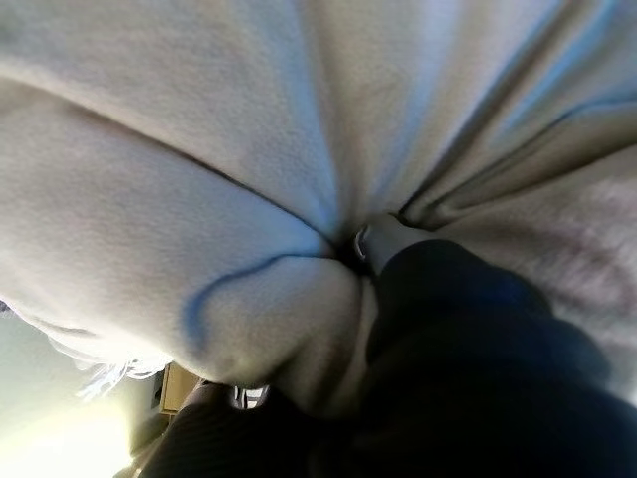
**Question:** what depth is the point at (182, 389) at
A) 1.9 m
B) 1.3 m
C) 0.6 m
D) 0.9 m
**Answer:** B

**Question:** Could you check if the point at (162, 412) is closer to the camera than 2 m?
A) Yes
B) No
**Answer:** A

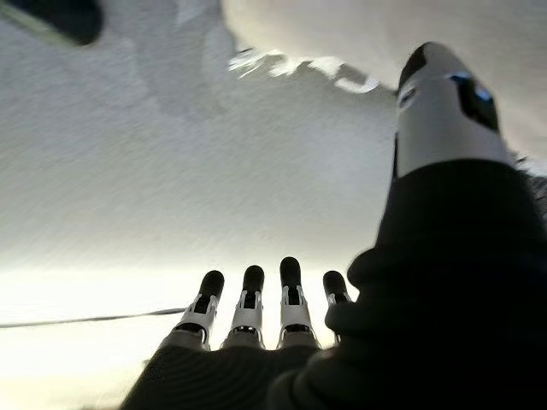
**Question:** Could you check if the point at (91, 19) is closer to the camera than 0.5 m?
A) No
B) Yes
**Answer:** B

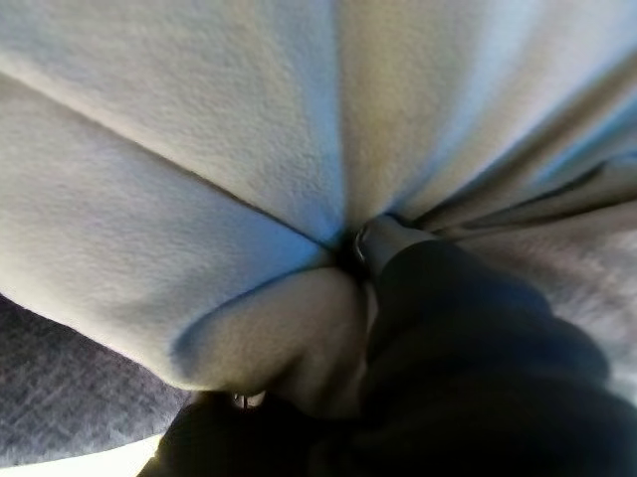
**Question:** Could you check if the point at (239, 368) is closer to the camera than 0.1 m?
A) Yes
B) No
**Answer:** A

